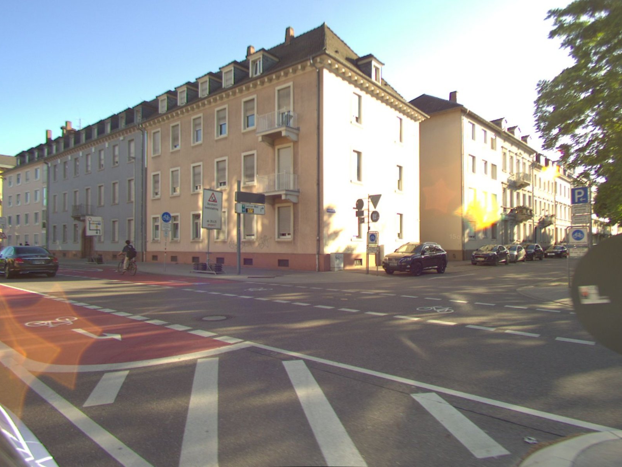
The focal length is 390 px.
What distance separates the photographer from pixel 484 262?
92.2 ft

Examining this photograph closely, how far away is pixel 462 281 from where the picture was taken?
54.3 ft

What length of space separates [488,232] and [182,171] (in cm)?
2886

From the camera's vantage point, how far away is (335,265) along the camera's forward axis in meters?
20.8

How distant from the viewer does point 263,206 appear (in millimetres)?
20407

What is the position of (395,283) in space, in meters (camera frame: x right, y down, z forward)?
(3.42, 1.98, 15.64)

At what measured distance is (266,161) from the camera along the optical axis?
23.5 meters

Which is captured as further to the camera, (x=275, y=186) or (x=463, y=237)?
(x=463, y=237)

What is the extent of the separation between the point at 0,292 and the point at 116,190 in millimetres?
26045

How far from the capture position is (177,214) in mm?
29500

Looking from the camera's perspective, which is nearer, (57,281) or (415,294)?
(415,294)

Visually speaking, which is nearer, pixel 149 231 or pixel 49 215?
pixel 149 231

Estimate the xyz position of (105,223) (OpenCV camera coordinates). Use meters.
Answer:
(-19.26, -0.95, 36.98)

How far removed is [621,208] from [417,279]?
15523 millimetres

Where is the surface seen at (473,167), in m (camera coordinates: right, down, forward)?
(15.25, -5.98, 36.00)

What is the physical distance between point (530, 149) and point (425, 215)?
21770 mm

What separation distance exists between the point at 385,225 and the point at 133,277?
51.1 ft

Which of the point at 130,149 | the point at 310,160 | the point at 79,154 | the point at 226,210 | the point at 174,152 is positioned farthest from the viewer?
the point at 79,154

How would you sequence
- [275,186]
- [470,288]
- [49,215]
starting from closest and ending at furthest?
[470,288], [275,186], [49,215]

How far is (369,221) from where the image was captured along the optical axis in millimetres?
24254

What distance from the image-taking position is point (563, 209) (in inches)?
2432

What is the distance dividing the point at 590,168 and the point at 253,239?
1975cm

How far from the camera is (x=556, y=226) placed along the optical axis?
2282 inches
